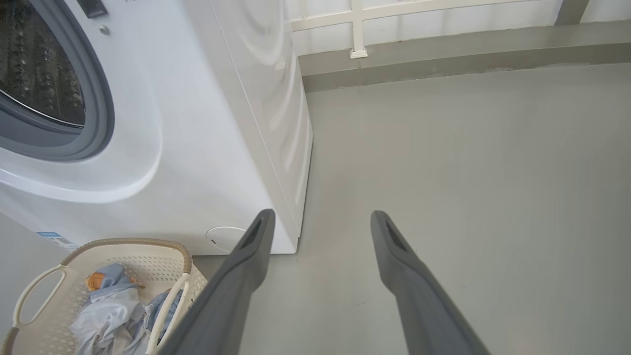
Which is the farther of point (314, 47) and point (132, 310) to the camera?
point (314, 47)

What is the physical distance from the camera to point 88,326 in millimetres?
374

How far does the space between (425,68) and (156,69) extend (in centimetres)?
90.7

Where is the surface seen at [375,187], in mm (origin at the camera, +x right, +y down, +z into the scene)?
(146, 26, 584)

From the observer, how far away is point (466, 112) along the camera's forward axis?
2.367ft

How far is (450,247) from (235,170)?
0.40 metres

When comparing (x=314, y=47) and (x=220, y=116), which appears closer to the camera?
(x=220, y=116)

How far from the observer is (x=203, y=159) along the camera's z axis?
307 mm

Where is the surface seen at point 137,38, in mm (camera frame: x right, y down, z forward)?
(-157, -122, 207)

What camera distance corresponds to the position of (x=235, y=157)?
0.30 meters

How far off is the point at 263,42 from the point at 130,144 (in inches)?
9.41

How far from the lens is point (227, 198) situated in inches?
14.35

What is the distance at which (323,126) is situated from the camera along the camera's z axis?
0.81 metres

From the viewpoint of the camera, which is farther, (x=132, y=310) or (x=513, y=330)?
(x=132, y=310)

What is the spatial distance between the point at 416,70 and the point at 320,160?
1.755 feet

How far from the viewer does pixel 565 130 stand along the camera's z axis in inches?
23.52

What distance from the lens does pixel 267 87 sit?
1.194 ft
